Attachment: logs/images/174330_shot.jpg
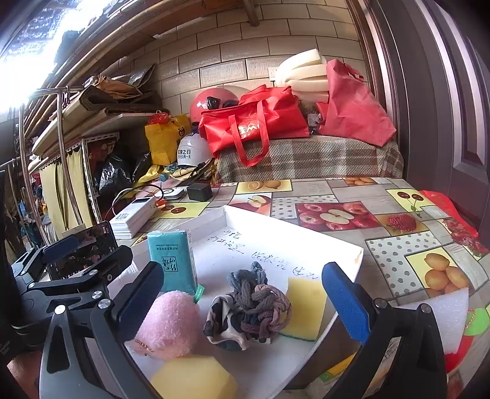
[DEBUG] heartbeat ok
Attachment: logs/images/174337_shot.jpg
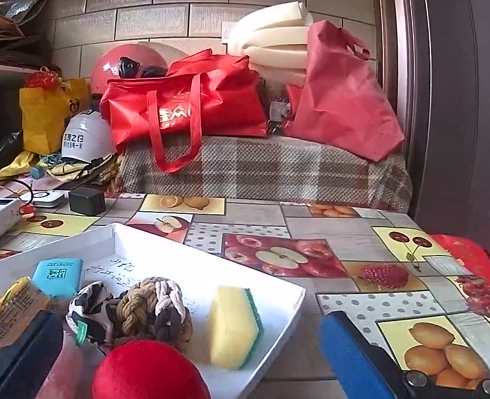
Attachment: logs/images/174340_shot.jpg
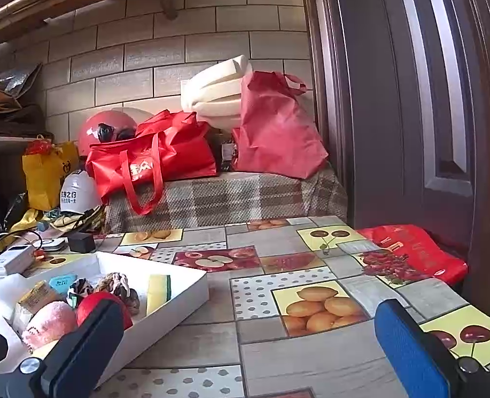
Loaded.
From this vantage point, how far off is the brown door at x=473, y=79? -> Approximately 48.2 centimeters.
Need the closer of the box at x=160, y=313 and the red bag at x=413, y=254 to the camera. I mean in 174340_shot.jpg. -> The box is in front.
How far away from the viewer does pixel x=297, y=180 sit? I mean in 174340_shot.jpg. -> Approximately 83.9 centimeters.
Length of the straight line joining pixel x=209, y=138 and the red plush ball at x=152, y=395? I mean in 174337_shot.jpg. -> Around 64.5 centimeters.
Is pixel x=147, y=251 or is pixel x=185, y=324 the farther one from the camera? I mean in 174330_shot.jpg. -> I'd go with pixel x=147, y=251.
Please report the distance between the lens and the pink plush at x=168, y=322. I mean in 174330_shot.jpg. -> I'd estimate 11.6 centimeters.
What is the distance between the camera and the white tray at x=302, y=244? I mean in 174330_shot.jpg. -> 23.7 centimeters, roughly.
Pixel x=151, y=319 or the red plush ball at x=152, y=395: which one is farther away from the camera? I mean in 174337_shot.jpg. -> Farther: pixel x=151, y=319
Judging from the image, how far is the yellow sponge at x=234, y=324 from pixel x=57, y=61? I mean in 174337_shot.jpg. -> The distance is about 122.1 centimeters.
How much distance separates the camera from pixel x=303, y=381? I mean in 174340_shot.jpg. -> Pixel x=303, y=381 sits about 22.6 centimeters away.
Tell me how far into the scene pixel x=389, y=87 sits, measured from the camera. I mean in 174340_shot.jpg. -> Around 82.4 centimeters.
